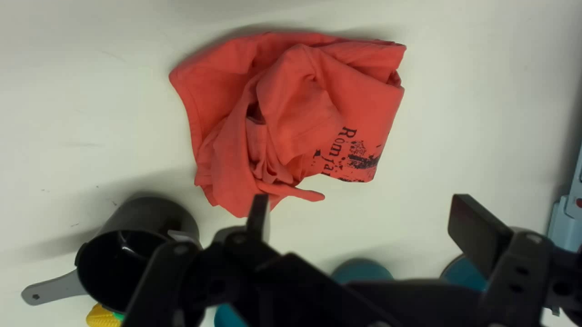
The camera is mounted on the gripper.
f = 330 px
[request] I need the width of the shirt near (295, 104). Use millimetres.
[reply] Close to 236 millimetres.
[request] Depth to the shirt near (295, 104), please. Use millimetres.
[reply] Looks like 323 millimetres.
